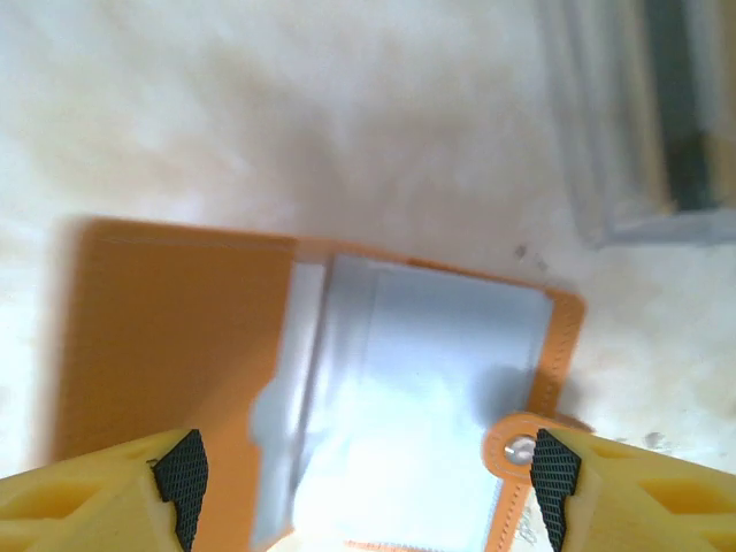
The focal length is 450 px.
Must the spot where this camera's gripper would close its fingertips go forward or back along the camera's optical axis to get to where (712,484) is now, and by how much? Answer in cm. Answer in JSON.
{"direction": "back", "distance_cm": 2.7}

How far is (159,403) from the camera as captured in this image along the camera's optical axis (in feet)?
0.346

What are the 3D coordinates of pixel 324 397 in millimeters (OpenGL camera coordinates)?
(-15, -40, -155)

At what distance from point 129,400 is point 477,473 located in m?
0.118

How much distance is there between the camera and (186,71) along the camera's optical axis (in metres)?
0.136

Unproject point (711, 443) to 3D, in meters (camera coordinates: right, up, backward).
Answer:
(0.121, -0.057, -0.157)

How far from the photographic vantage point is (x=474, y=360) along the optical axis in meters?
0.152

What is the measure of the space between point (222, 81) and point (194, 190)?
0.112 ft

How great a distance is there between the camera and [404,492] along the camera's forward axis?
161 mm

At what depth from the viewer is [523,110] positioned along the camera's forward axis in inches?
5.42

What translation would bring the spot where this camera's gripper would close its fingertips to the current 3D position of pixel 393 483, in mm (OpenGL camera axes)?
(9, -37, -67)

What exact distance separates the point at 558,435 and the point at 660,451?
0.342 feet

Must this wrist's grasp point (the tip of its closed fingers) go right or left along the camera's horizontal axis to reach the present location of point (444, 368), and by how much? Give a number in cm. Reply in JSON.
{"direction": "right", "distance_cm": 2.5}

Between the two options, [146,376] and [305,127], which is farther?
[305,127]

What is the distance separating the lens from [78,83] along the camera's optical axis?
5.38 inches

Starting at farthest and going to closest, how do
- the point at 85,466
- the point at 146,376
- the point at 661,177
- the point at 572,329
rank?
the point at 572,329, the point at 661,177, the point at 146,376, the point at 85,466

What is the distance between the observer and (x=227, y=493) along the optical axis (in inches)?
5.36

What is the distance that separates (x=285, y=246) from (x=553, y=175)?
0.285ft

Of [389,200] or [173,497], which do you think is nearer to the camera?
[173,497]

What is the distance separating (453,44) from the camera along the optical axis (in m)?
0.134

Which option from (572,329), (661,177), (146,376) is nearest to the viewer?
(146,376)

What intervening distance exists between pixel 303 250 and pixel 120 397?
0.069 meters

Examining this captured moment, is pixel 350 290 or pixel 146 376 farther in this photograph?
pixel 350 290

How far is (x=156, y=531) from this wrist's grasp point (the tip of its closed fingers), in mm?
41

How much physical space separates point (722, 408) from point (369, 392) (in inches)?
4.82

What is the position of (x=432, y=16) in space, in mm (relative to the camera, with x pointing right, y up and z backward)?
(19, 78, -133)

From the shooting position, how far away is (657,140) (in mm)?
127
